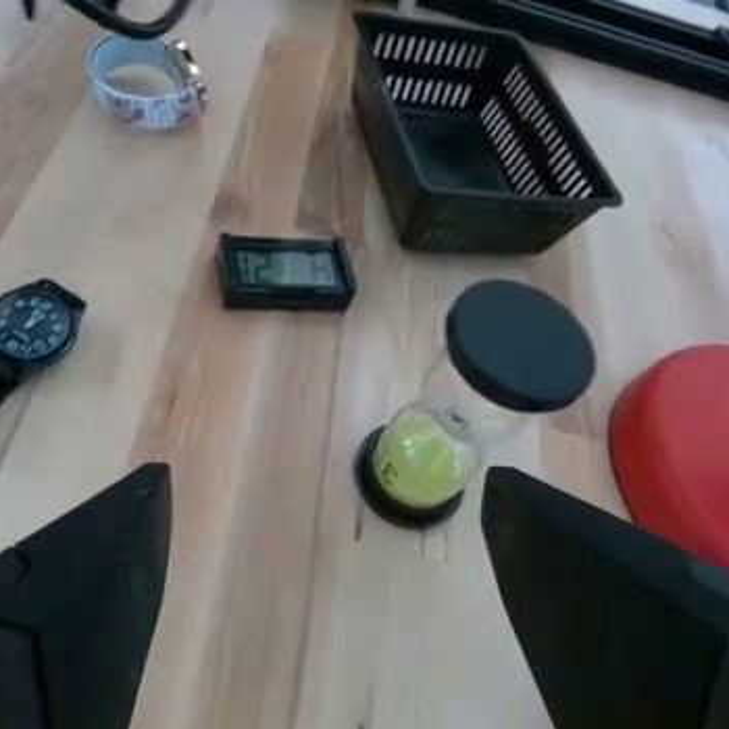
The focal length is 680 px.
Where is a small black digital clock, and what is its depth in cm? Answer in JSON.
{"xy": [280, 273], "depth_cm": 31.9}
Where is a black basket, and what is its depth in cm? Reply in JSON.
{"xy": [457, 115], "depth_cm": 44.6}
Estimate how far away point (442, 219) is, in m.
0.338
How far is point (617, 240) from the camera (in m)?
0.409
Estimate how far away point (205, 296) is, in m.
0.317
